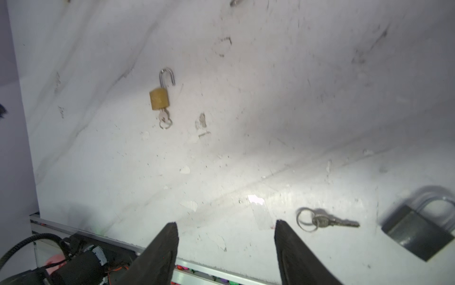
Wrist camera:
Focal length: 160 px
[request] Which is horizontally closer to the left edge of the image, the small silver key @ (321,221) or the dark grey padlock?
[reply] the small silver key
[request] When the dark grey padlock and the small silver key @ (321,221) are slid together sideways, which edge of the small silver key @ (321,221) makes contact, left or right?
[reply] right
